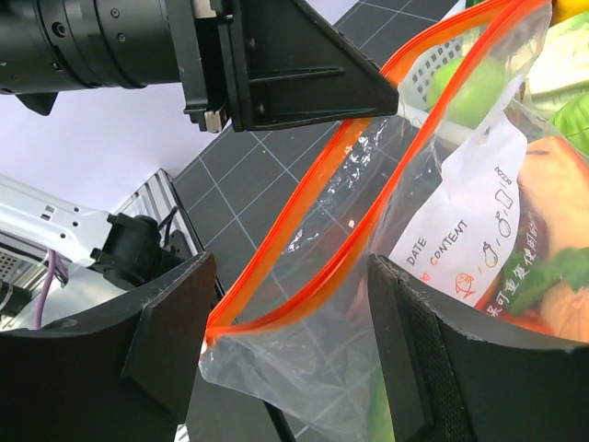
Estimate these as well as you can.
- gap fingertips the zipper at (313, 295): 3 centimeters
